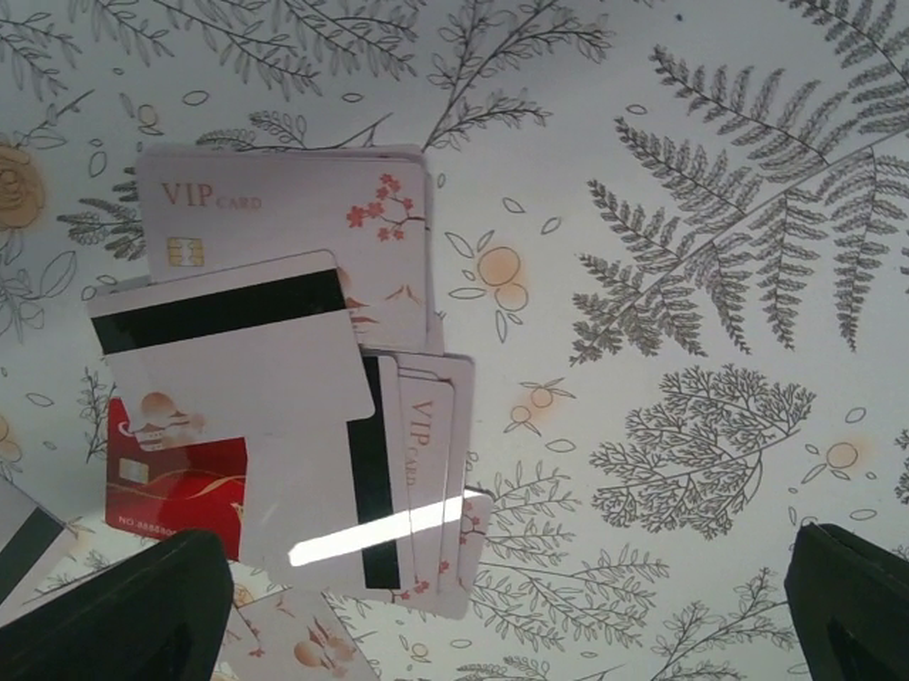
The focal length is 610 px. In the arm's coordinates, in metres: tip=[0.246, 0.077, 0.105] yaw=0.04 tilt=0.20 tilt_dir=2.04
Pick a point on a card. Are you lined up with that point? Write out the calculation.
Card: pixel (222, 341)
Where the gripper would land: (545, 372)
Error right in the picture ~ -0.103 m
Error up in the picture ~ 0.011 m
Picture right, in the arm's axes = (cos(yaw), sin(yaw)) = (cos(0.04), sin(0.04)) = (0.999, 0.040)
Picture up, in the arm's axes = (-sin(yaw), cos(yaw)) = (-0.040, 0.999)
Move = error right * picture right + error up * picture up = -0.103 * (0.999, 0.040) + 0.011 * (-0.040, 0.999) = (-0.103, 0.007) m
New position = tip + move = (0.246, 0.077) + (-0.103, 0.007) = (0.143, 0.084) m
Distance to move = sqrt((-0.103)**2 + 0.007**2) = 0.103 m
Lined up (within 0.02 m)? 0.103 >= 0.02, so no
